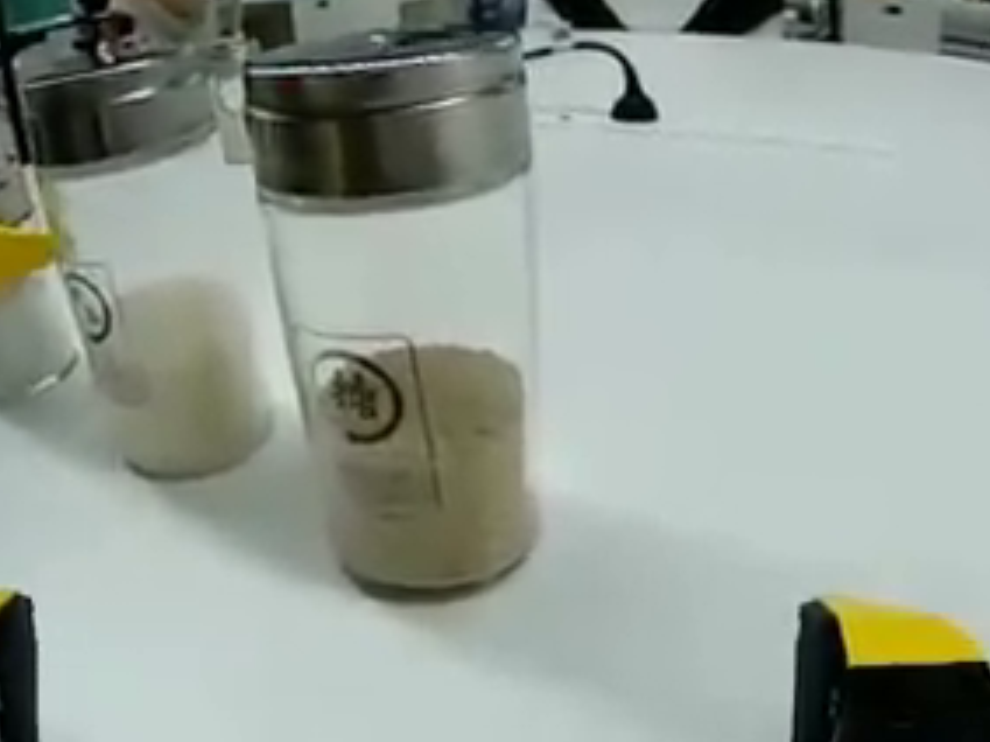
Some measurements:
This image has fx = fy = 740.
Can you tell how far the seasoning bottle seen at (390, 138) is from the camera? -> ~11.7 cm
How wide must the gripper open to fit around the seasoning bottle seen at (390, 138)? -> ~4.9 cm
